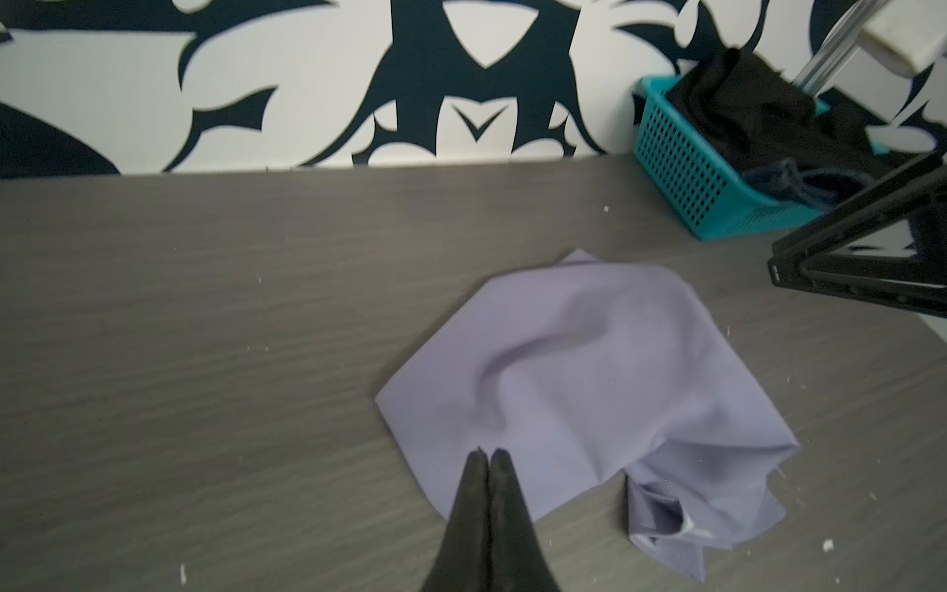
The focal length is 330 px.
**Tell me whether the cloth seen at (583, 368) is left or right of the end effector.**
Right.

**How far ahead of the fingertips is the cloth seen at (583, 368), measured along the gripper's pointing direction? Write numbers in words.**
Eighteen centimetres.

